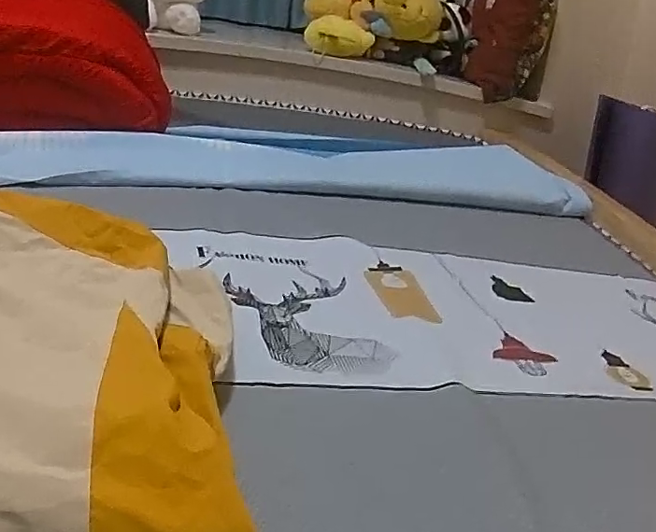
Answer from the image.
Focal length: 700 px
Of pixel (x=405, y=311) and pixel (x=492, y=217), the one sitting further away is pixel (x=492, y=217).
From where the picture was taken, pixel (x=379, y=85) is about 62.6 inches away.
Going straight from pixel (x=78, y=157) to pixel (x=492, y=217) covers 24.8 inches.
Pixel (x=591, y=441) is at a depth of 21.9 inches.
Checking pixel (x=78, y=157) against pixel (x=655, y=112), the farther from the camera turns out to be pixel (x=655, y=112).
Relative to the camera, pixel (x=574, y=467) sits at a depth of 20.3 inches.
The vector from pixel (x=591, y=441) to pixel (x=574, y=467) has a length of 2.1 inches.
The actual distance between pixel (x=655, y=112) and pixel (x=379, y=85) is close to 25.2 inches.
